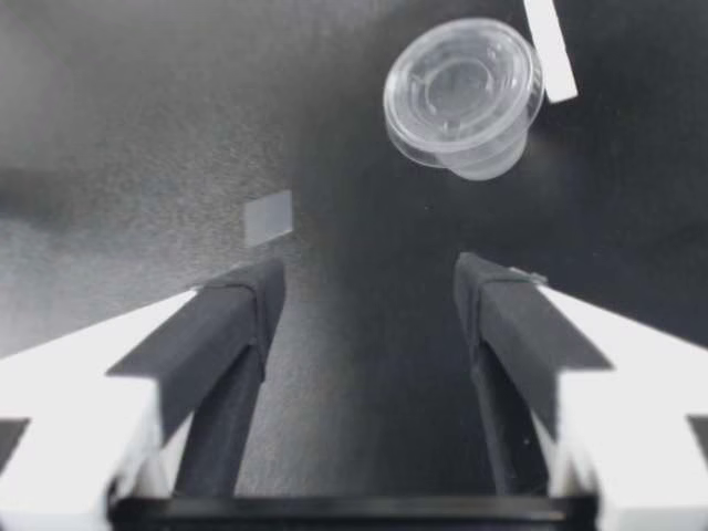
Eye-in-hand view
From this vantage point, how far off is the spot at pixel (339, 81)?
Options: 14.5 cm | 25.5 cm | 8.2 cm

25.5 cm

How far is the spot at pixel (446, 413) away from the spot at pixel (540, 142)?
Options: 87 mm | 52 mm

87 mm

